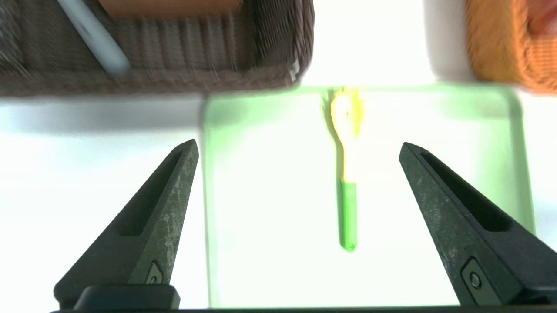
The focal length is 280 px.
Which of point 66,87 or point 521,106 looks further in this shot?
point 521,106

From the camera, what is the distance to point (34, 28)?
0.888ft

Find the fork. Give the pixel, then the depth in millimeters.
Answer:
(348, 208), 298 millimeters

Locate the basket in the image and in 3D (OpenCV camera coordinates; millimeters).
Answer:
[174, 78], at (-75, -58, 201)

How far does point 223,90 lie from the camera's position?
0.210 m

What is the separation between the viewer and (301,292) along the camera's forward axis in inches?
11.76

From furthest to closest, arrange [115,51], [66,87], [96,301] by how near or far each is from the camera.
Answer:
1. [115,51]
2. [66,87]
3. [96,301]

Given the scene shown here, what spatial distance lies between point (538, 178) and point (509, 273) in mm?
394

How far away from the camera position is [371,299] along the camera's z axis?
309 mm

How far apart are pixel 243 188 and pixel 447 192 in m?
0.227

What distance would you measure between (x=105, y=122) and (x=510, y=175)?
0.469 m

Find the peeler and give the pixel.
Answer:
(95, 38)

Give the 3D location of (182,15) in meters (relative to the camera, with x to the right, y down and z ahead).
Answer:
(-0.097, -0.145, 0.282)

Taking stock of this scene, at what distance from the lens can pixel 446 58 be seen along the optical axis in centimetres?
34.0

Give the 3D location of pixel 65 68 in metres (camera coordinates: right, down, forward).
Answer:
(-0.209, -0.089, 0.272)

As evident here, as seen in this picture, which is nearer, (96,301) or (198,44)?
(96,301)

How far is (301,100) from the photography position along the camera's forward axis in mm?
311

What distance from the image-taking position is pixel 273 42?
25.9 cm

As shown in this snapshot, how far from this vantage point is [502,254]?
6.7 centimetres

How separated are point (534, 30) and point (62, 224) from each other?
0.575 metres
